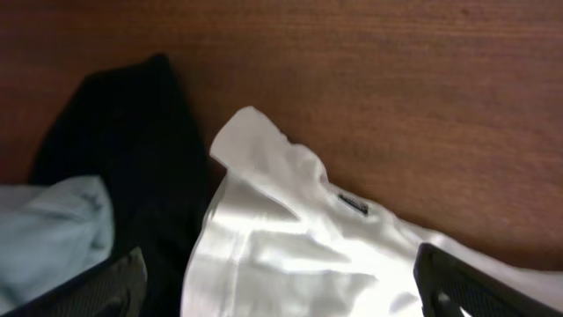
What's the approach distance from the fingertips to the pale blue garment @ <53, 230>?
About 0.035 meters
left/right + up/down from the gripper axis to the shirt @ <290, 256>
Right 0.005 meters, then down 0.042 meters
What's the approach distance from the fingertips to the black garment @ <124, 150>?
About 0.075 meters
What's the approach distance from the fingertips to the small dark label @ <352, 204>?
About 0.057 meters
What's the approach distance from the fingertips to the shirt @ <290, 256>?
About 0.044 meters
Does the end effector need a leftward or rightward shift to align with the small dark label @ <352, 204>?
Right
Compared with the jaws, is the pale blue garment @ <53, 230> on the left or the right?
Left
